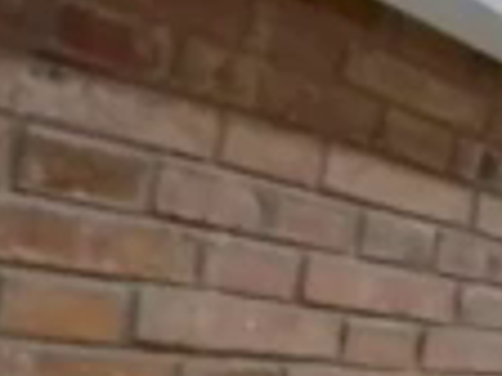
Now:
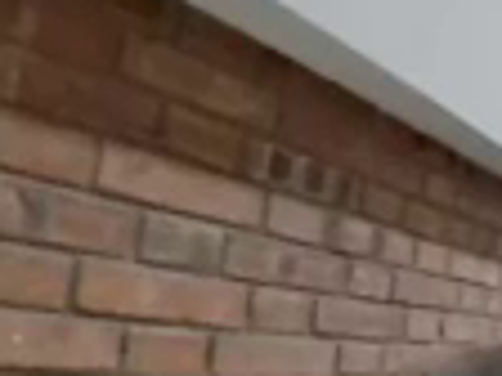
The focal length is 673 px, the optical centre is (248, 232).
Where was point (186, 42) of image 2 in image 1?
[402, 50]
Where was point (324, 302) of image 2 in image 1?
out of view
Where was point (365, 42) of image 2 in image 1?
out of view
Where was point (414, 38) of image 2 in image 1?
out of view
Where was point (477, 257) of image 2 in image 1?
out of view
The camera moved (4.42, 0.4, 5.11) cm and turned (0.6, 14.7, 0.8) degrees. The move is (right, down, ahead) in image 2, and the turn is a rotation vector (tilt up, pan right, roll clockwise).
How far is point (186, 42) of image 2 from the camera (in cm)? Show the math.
Same point in image 1: (402, 50)
Lens distortion: too large to triangulate
Estimated depth: about 69.3 cm
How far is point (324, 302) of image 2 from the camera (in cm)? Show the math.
Same point in image 1: out of view, so can't triangulate
Estimated depth: about 89.5 cm
